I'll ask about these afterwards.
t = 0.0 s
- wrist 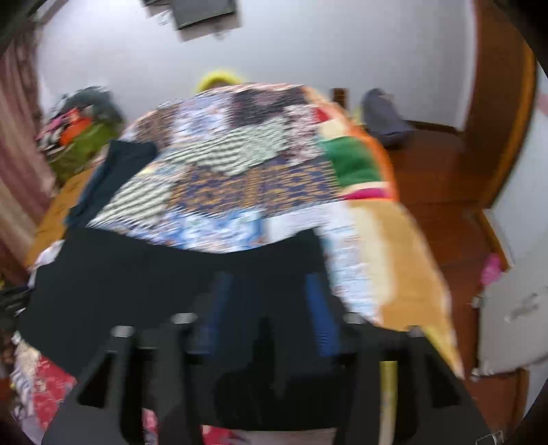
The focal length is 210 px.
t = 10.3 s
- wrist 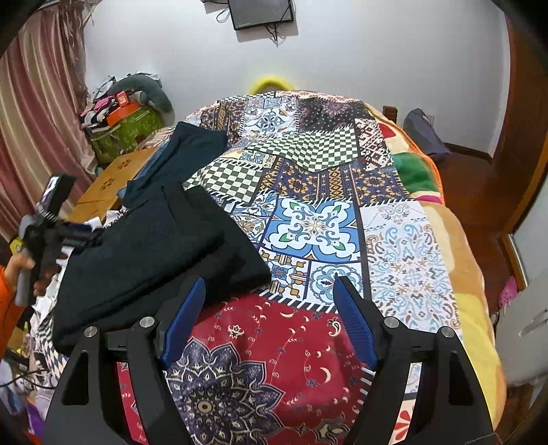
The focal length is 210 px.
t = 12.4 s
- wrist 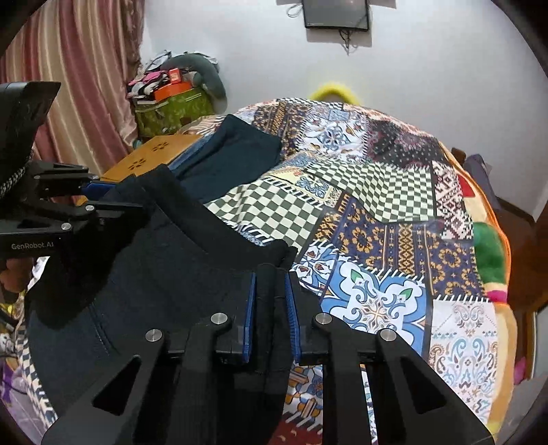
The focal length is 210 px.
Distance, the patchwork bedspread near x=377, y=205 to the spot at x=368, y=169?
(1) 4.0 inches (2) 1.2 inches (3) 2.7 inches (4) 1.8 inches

1

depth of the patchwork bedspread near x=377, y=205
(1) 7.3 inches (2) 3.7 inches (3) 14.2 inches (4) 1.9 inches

3

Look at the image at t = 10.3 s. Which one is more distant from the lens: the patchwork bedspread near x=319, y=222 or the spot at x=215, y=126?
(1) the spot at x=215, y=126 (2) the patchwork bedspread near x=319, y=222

1

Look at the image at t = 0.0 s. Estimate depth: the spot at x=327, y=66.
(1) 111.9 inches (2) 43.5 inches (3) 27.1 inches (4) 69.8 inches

2

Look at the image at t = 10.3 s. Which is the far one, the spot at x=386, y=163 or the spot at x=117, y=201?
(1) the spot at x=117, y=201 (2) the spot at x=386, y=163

1

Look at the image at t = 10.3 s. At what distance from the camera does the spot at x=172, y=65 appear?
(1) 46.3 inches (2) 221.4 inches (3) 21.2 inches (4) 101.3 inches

1

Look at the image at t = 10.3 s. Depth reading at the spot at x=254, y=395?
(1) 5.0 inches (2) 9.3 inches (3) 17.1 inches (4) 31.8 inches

1

